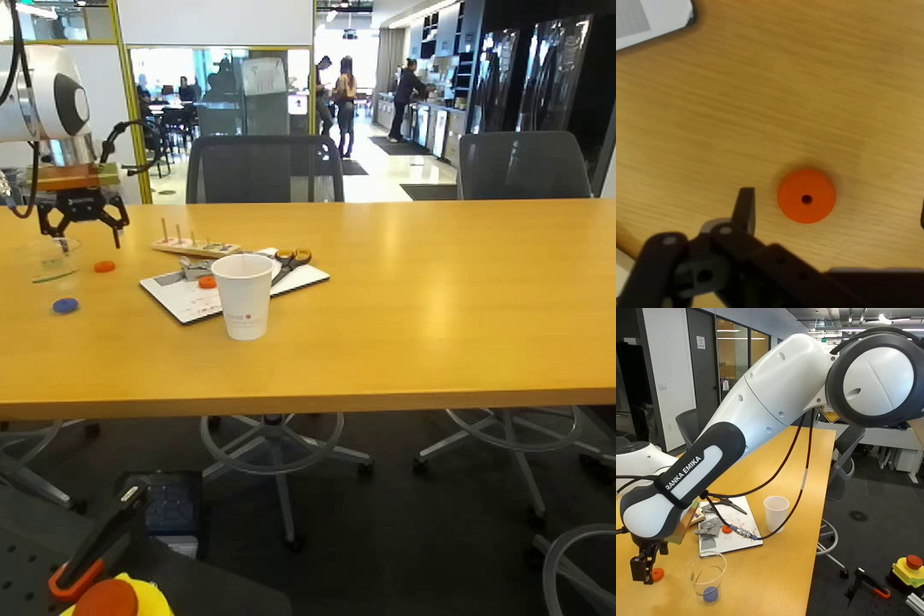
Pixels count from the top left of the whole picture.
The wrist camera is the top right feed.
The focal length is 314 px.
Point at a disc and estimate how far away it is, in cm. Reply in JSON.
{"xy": [807, 187], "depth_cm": 19.8}
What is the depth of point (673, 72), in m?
0.18
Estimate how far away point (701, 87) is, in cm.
18.6
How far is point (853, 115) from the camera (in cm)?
19.1
